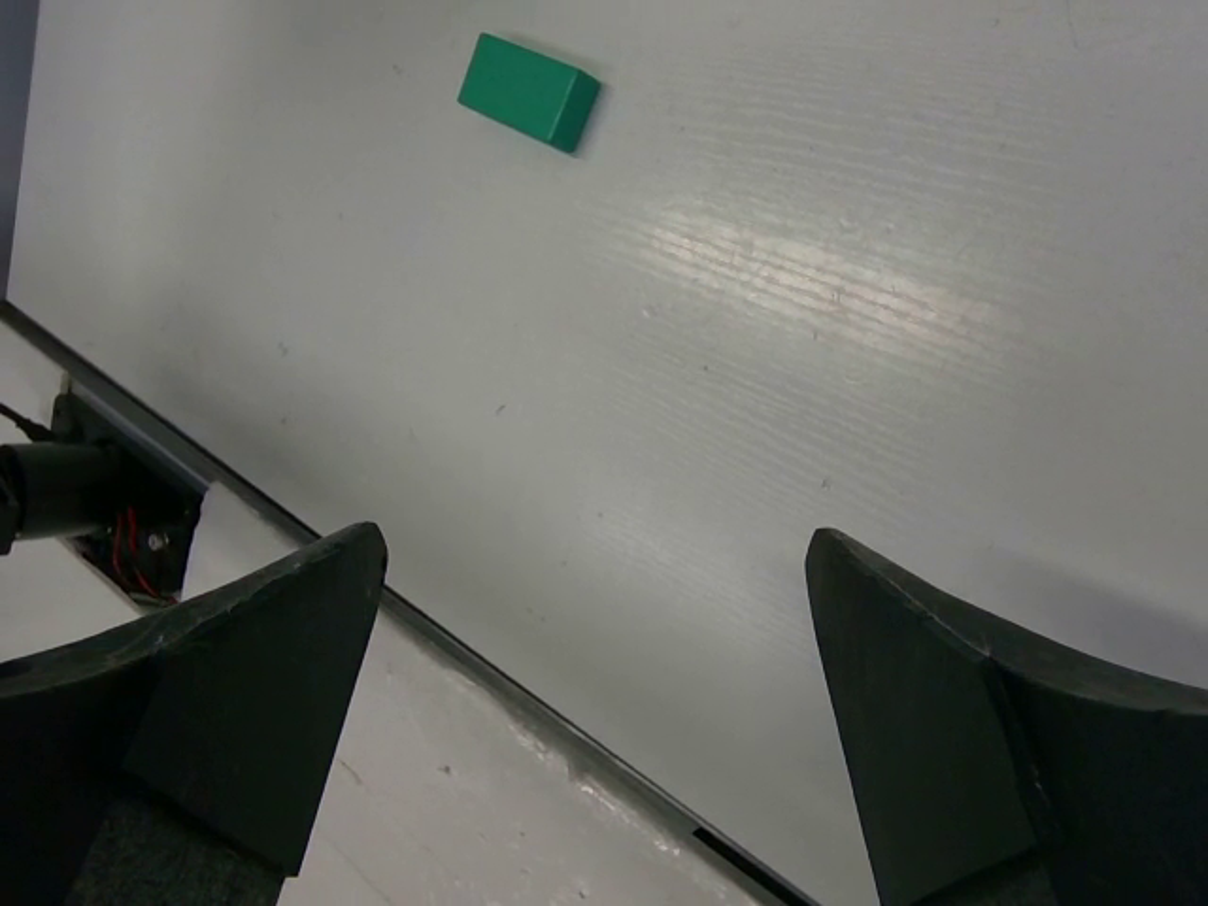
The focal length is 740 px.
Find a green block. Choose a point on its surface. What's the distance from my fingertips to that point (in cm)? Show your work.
Where the fingertips would meet: pixel (591, 543), depth ≈ 14.9 cm
Green block: pixel (518, 85), depth ≈ 29.6 cm
Ahead = object depth − fingertip depth = 29.6 − 14.9 = 14.7 cm
Right of the fingertips ≈ -3.5 cm
Down from the fingertips ≈ -16.4 cm
Distance = √(ahead² + right² + down²) = √(14.7² + (-3.5)² + (-16.4)²) = 22.3 cm
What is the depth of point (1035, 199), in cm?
21.2
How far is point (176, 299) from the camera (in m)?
0.473
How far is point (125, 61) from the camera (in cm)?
50.1
